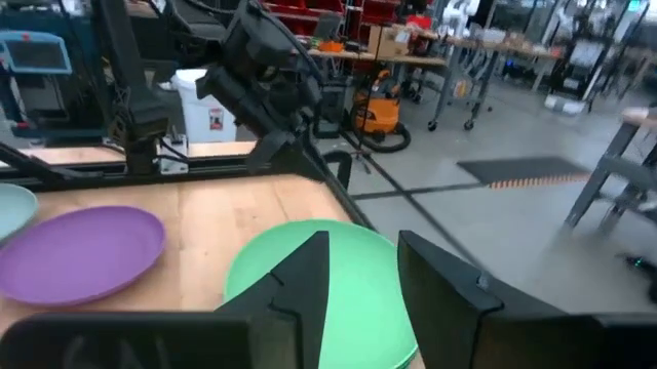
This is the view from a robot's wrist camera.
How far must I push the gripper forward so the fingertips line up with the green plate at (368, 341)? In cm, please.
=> 19.9 centimetres.
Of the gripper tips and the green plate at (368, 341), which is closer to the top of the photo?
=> The gripper tips are nearer the top of the photo than the green plate at (368, 341).
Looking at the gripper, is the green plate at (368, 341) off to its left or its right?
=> My answer: right.
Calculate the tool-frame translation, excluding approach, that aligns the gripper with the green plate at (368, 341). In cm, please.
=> Move the gripper 3.3 centimetres to the right and 24.7 centimetres down.
